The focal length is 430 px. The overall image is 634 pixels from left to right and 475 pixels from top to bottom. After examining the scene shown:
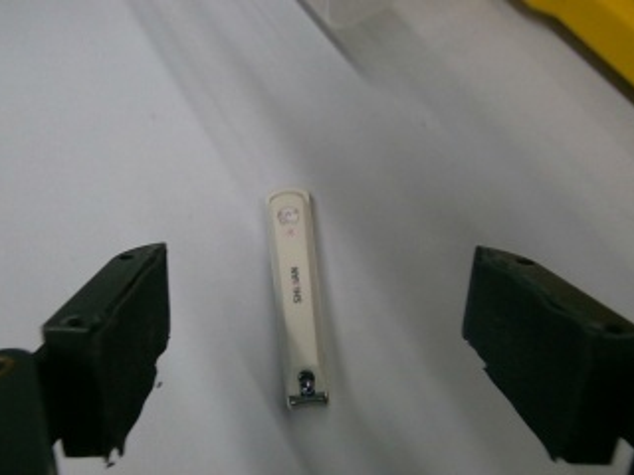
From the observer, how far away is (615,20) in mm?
158

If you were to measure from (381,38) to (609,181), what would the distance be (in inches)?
3.89

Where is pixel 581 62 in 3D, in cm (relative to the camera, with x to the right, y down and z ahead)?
(10.1, -6.8, 17.6)

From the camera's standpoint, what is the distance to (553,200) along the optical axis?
155 millimetres

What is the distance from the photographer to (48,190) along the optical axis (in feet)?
0.499

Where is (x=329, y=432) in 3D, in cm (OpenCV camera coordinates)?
(0.4, 5.8, 12.8)

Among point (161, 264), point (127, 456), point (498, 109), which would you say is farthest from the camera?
point (498, 109)

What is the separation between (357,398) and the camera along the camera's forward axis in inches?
5.17

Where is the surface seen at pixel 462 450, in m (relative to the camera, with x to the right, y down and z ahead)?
(0.041, 0.061, 0.127)

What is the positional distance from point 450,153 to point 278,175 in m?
0.063

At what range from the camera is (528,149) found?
16.2 centimetres

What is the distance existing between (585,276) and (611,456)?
0.087 metres

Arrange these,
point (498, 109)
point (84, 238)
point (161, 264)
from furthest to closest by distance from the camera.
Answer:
point (498, 109) → point (84, 238) → point (161, 264)

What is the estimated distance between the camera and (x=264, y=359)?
0.440 feet

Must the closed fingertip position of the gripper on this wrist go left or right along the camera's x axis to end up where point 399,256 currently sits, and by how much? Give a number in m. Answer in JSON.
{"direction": "right", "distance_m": 0.029}

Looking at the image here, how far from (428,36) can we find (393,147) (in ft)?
0.179

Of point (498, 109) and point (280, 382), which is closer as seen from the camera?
point (280, 382)

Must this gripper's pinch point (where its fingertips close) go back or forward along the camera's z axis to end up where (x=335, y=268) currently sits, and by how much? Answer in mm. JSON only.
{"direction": "forward", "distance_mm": 32}

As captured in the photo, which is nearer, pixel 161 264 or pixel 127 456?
pixel 161 264

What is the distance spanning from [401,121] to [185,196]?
0.085 m

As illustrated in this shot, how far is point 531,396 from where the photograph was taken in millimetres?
80

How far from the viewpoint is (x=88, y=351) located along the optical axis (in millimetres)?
60

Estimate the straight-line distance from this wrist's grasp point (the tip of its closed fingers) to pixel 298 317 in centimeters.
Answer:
2.7

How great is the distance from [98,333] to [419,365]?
0.100 meters

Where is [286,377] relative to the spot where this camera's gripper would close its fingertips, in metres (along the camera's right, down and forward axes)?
(-0.007, 0.035, 0.016)

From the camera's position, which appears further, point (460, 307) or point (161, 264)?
point (460, 307)

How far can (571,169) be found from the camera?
160 mm
